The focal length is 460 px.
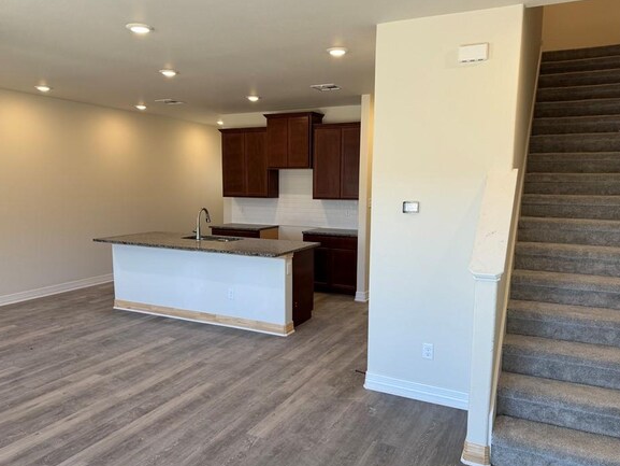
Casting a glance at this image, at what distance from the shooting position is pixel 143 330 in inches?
183

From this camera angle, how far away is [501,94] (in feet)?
9.35

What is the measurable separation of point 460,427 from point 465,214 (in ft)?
4.39

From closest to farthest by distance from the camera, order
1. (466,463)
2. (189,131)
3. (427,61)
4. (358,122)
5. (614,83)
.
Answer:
(466,463) < (427,61) < (614,83) < (358,122) < (189,131)

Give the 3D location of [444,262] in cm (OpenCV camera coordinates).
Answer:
(89, 19, 309)

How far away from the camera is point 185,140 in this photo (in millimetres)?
8116

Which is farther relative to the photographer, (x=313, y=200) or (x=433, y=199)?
(x=313, y=200)

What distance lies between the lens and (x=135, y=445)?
2.63 m

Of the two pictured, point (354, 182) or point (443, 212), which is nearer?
point (443, 212)

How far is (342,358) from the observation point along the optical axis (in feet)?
13.1

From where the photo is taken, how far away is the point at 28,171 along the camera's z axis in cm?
574

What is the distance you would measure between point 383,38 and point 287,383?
2.56 metres

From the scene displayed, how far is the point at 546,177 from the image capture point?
4.11 meters

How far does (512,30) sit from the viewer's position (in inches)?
110

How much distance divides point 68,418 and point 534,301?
3.19 m

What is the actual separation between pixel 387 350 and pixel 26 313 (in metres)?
4.19

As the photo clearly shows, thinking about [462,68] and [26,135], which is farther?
[26,135]

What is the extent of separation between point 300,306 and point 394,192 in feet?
6.86

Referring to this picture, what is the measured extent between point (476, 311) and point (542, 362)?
756 millimetres

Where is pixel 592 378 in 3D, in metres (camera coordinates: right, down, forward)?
(1.63, 0.84, 2.69)

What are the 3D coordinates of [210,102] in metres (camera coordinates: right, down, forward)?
(-1.34, -1.74, 6.19)

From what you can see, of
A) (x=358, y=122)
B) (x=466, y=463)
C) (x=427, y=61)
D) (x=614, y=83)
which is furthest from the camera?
(x=358, y=122)

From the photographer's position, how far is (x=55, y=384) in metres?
3.37
